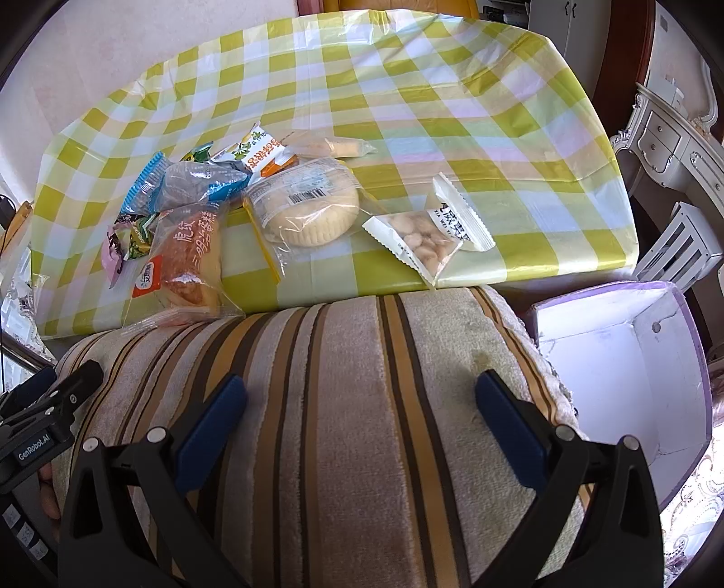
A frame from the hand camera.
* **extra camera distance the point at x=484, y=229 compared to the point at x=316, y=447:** 8.3 centimeters
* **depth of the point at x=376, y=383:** 11.3 centimeters
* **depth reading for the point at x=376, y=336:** 13.5 centimeters
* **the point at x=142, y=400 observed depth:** 10.3 centimeters
